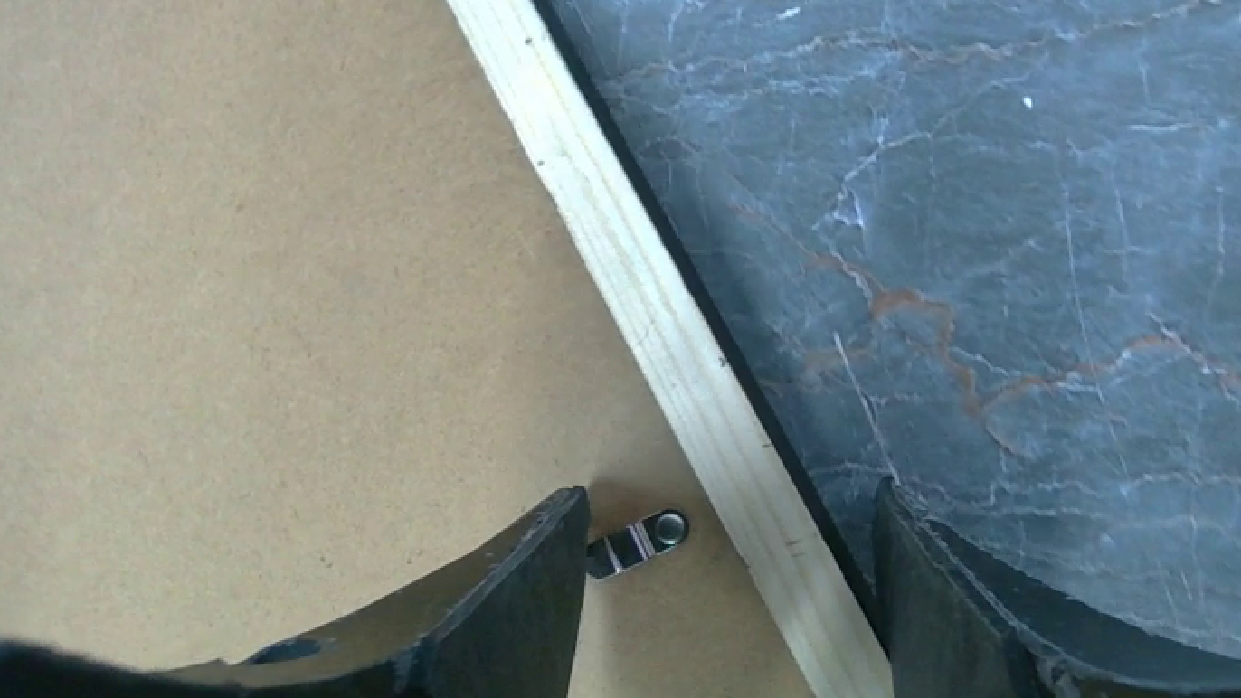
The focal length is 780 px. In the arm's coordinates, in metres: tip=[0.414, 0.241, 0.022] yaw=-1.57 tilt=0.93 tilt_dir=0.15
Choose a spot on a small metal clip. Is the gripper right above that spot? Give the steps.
Small metal clip: at (637, 541)
Spot straight below the gripper: (727, 502)
Offset right in the picture ≈ -0.018 m
Offset up in the picture ≈ -0.008 m
Picture right, in the arm's axes = (cos(yaw), sin(yaw)) = (cos(-1.57), sin(-1.57)) = (0.001, -1.000)
Picture up, in the arm's axes = (-sin(yaw), cos(yaw)) = (1.000, 0.001)
Move = offset right · picture right + offset up · picture up = -0.018 · (0.001, -1.000) + (-0.008) · (1.000, 0.001) = (-0.008, 0.018) m
New position = tip + move = (0.414, 0.241) + (-0.008, 0.018) = (0.406, 0.259) m
Length of the move = √((-0.008)² + 0.018²) = 0.01970 m
Lined up (within 0.02 m)? 0.01970 < 0.02, so yes
